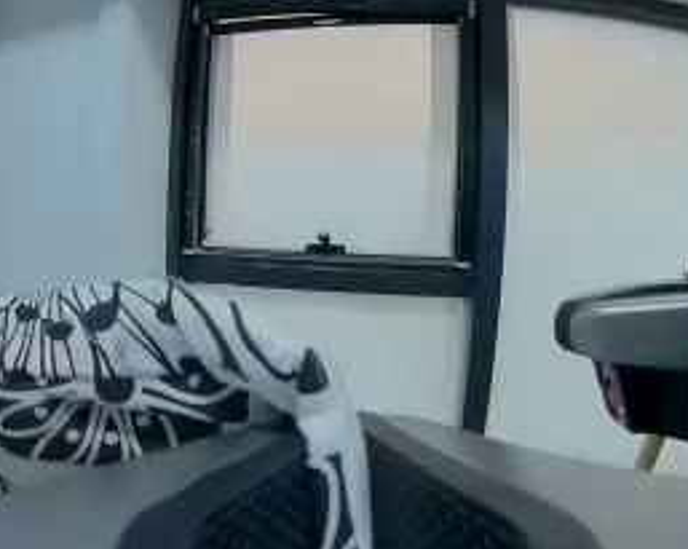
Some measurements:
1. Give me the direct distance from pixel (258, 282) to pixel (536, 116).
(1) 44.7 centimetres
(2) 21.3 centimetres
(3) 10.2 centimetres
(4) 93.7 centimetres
4
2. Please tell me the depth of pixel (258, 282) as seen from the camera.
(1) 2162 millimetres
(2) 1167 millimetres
2
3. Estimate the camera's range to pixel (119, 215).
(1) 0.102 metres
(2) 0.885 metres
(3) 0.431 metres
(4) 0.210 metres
2
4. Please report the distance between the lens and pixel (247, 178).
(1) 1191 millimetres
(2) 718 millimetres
1
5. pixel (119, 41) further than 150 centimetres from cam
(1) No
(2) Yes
1
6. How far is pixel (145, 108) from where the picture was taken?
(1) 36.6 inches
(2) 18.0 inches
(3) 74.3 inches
1
